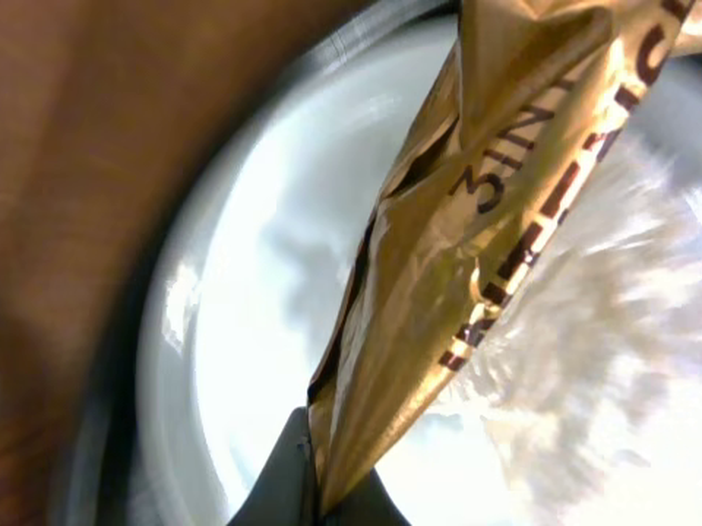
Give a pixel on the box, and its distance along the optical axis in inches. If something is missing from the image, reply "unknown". unknown
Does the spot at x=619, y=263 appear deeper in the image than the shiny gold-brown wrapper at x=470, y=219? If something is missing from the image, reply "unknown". Yes
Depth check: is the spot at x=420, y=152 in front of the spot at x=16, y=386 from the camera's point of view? Yes
